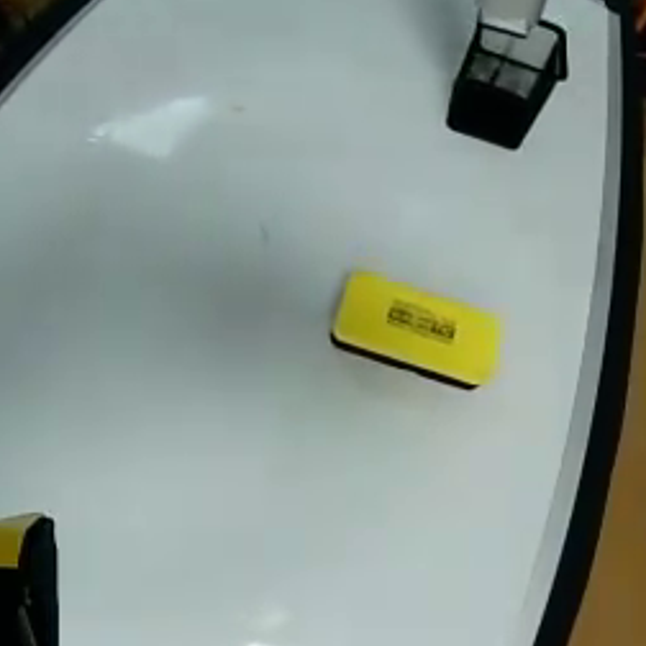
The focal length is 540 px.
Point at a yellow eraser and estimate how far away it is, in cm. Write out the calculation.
Pixel: (416, 331)
Edge pixels: (339, 305), (497, 358)
Size in pixels = sqrt((497 - 339)^2 + (358 - 305)^2) = 167 px
True size ≈ 11.0 cm
Depth = focal length * true size / size in pixels = 540 * 11.0 / 167 = 35.6 cm
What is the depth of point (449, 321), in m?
0.354
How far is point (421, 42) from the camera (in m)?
0.510
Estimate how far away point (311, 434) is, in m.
0.337
